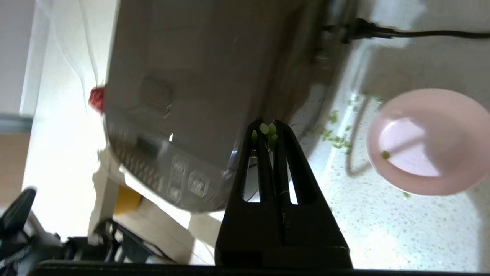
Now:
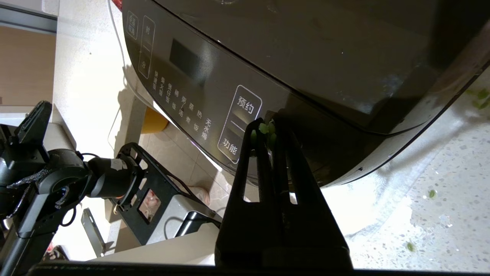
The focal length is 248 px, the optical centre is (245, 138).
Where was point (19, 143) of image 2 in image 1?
[4, 228]
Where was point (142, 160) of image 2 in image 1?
[117, 233]
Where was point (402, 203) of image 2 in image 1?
hidden
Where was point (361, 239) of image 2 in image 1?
hidden
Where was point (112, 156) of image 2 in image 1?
[87, 237]
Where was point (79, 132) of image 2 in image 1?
[50, 220]
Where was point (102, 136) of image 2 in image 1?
[76, 219]
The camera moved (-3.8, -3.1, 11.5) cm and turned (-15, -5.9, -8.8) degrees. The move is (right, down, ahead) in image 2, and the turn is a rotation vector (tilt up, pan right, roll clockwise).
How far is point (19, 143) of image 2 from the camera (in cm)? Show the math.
In image 1: (4, 228)
Lens distortion: small
Corrected for the turn = (4, 228) rotated by (15, 5.9, 8.8) degrees = (52, 124)
Parallax in x = 52 − 19 = 33 px
Pixels from centre = 52 − 245 = -193 px
Depth = (focal length × move right − pixels from centre × move ahead) / parallax = (248 × (-3.8) − (-193) × 11.5) / 33 = (-942.4 − (-2219.5)) / 33 = 1277.1 / 33 = 38.7 cm
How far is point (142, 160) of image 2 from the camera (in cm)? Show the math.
In image 1: (117, 233)
Lens distortion: small
Corrected for the turn = (117, 233) rotated by (15, 5.9, 8.8) degrees = (146, 145)
Parallax in y = 145 − 160 = -15 px
Pixels from centre = 145 − 138 = 7 px
Depth = (focal length × move down − pixels from centre × move ahead) / parallax = (248 × (-3.1) − 7 × 11.5) / (-15) = (-768.8 − 80.5) / (-15) = -849.3 / (-15) = 56.6 cm
